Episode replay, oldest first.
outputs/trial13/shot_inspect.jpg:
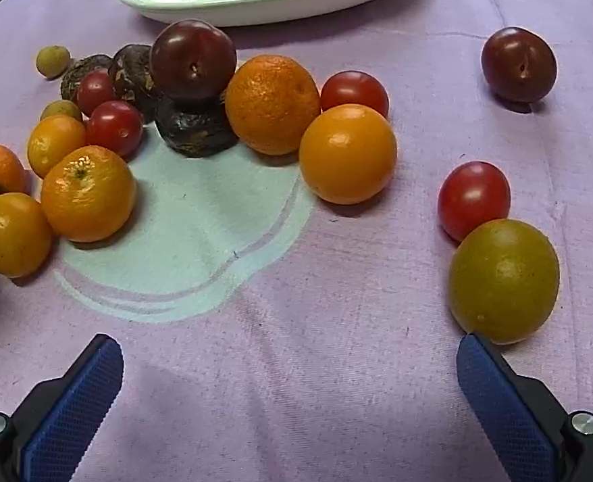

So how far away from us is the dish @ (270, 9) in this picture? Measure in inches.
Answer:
9
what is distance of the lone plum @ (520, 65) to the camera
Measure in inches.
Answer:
7
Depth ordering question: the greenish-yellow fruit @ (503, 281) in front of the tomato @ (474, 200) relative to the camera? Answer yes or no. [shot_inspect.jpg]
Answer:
yes
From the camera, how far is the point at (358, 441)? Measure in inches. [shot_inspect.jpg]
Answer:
5
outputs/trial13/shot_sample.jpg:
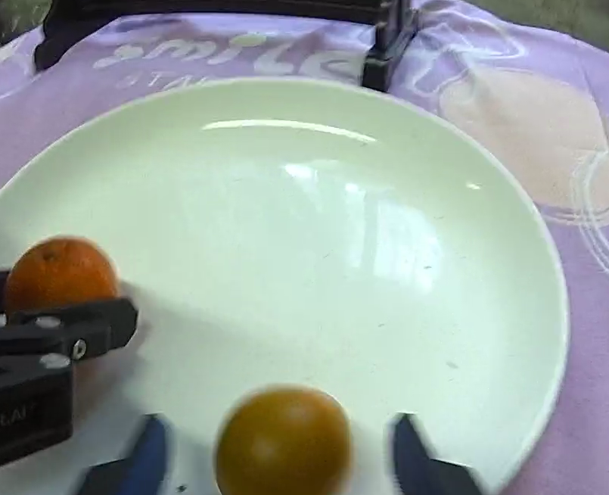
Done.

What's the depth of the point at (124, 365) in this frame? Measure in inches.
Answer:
7
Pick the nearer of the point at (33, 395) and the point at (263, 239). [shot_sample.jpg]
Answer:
point at (33, 395)
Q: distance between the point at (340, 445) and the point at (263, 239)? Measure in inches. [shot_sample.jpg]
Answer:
4
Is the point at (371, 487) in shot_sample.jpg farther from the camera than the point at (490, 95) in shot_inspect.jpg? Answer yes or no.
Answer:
no
